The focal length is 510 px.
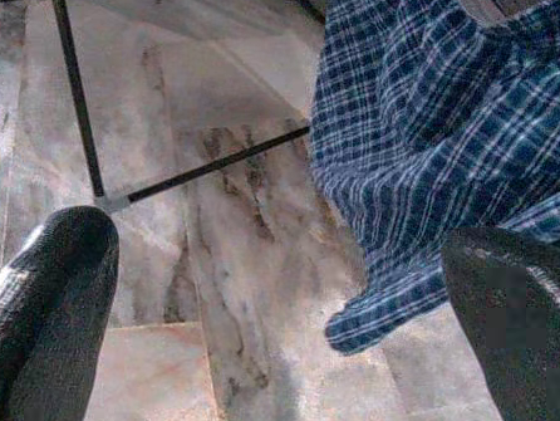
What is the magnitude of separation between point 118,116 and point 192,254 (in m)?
0.358

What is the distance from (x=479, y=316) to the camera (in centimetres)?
9.3

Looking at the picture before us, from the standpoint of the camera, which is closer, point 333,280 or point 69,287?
point 69,287

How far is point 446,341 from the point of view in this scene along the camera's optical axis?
3.074 feet

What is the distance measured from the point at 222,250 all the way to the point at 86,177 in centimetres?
28.5

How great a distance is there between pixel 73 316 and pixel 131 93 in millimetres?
1082

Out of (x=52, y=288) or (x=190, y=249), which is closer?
(x=52, y=288)

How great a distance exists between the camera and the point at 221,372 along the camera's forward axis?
0.776 metres

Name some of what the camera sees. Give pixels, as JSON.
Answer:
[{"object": "blue plaid shirt", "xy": [446, 106]}]

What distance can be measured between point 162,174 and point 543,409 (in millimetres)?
941

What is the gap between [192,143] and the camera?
3.436 feet

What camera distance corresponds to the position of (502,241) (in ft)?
0.305

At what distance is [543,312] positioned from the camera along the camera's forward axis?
0.076 meters

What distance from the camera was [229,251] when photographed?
911 millimetres

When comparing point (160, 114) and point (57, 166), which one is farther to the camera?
point (160, 114)

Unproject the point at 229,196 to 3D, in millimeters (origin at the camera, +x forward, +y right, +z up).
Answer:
(988, -99, 27)

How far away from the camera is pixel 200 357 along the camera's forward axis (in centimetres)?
77.9

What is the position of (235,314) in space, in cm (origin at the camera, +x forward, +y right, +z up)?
(84.1, -7.4, -17.2)
